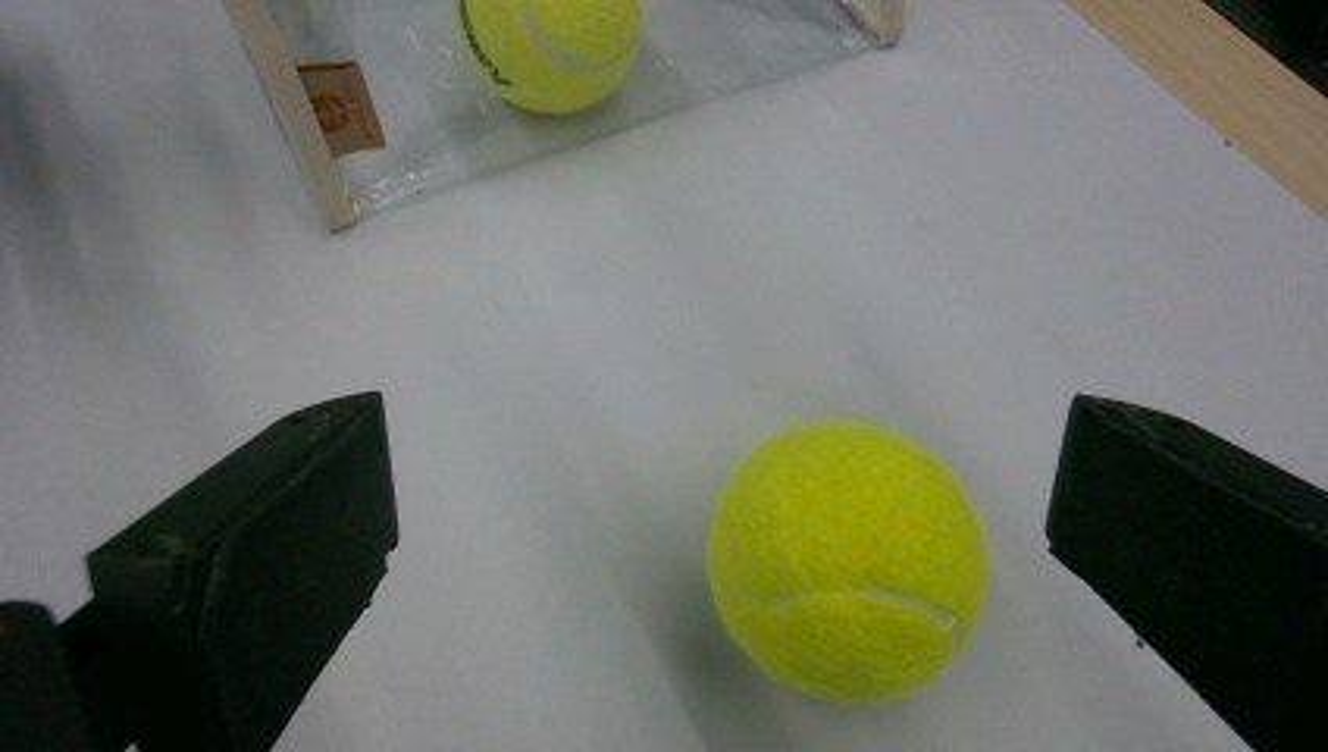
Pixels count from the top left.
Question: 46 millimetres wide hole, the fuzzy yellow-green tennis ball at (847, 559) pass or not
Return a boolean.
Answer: False

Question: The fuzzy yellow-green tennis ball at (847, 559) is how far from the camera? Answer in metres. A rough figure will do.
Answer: 0.14 metres or so.

